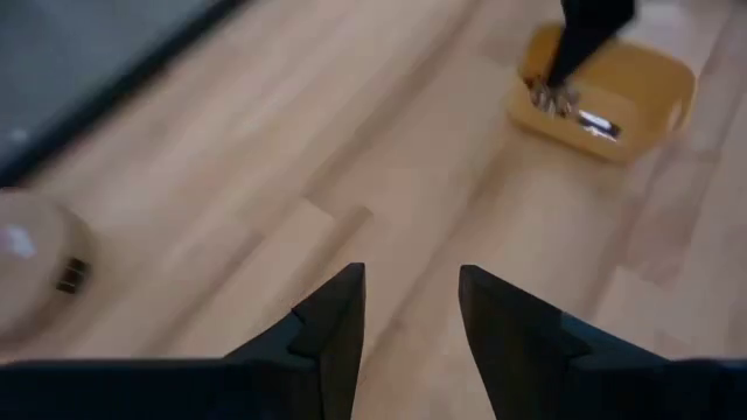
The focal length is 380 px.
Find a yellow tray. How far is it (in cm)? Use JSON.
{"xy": [634, 83], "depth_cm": 38.7}
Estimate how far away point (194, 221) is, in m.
0.36
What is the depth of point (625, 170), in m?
0.38
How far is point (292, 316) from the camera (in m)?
0.07
